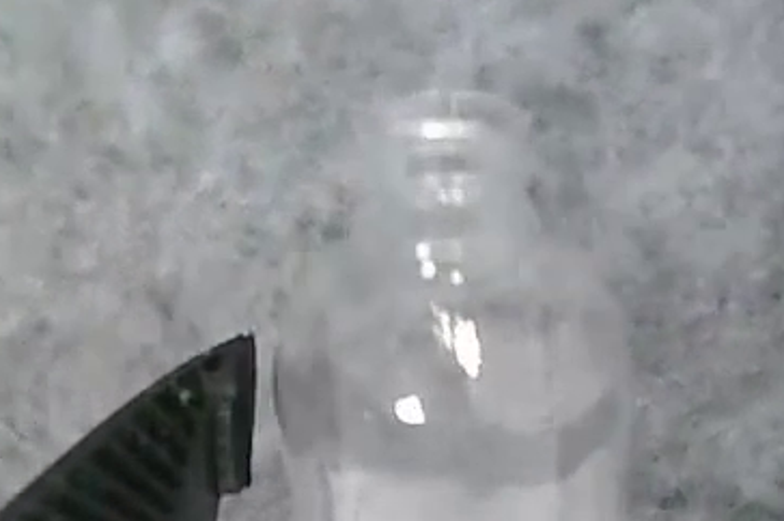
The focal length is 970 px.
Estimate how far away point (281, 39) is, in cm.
12.0
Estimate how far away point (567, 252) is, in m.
0.133
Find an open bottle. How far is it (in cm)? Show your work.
Pixel: (453, 435)
Endpoints: (276, 412), (630, 412)
Apparent span = 630 − 276 = 354 px
Real span ≈ 5.2 cm
Depth = focal length × real span / apparent span = 970 × 5.2 / 354 = 14.2 cm
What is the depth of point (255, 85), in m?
0.123
